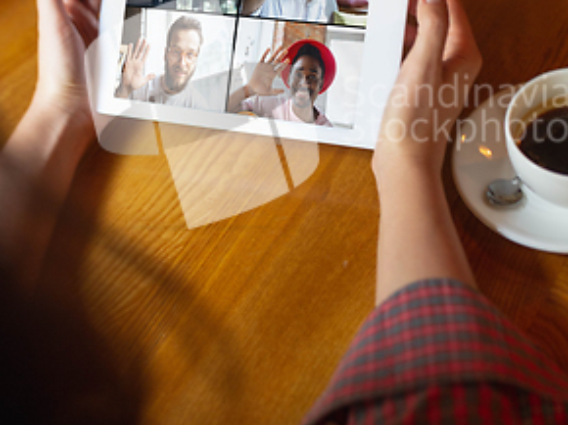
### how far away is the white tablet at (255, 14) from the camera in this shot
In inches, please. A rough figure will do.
I'd estimate 24 in.

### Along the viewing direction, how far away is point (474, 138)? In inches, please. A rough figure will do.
Looks like 21 in.

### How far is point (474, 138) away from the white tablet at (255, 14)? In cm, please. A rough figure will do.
It's about 17 cm.

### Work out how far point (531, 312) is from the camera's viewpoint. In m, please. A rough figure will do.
Looks like 0.48 m.

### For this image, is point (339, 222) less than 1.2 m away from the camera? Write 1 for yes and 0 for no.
1

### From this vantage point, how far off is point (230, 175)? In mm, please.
I'd estimate 576 mm.

